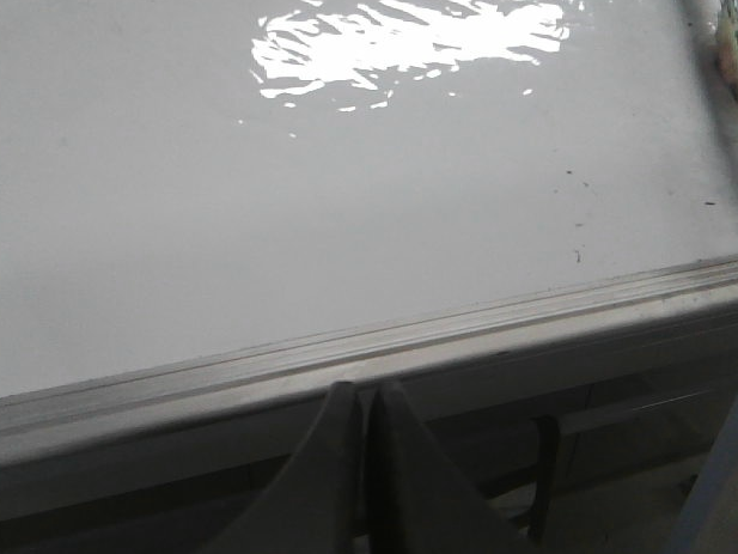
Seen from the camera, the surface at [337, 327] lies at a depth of 197 millimetres.
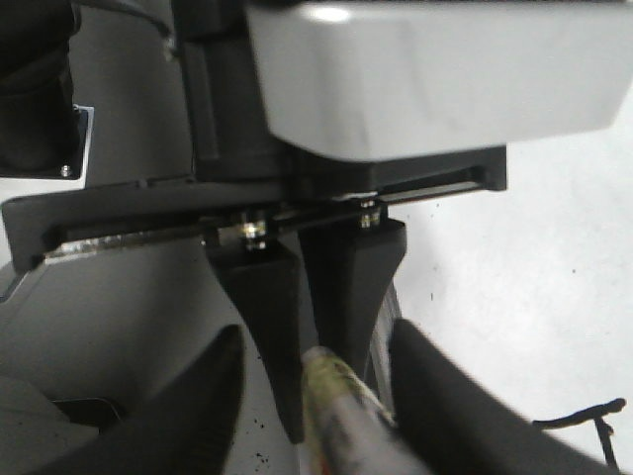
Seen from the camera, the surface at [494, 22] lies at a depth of 78 millimetres.
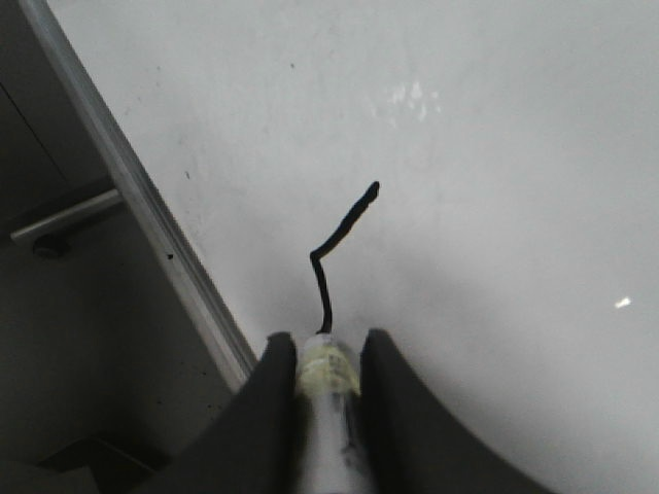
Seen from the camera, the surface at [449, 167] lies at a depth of 168 millimetres.
